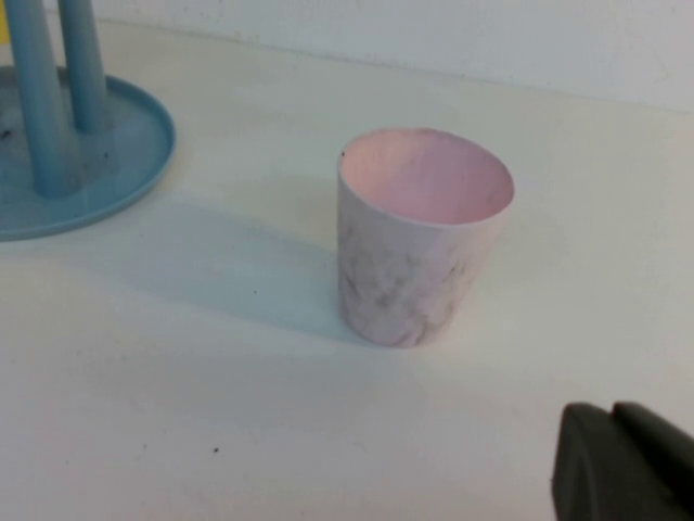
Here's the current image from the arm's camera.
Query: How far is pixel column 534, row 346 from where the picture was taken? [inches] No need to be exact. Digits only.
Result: 14
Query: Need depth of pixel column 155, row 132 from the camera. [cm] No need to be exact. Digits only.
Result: 45
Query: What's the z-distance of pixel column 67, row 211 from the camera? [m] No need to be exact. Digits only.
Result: 0.38
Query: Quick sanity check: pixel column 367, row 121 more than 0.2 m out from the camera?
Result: yes
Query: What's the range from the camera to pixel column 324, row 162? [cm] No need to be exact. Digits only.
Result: 46
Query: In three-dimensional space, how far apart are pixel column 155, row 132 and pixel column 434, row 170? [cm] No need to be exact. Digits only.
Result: 21
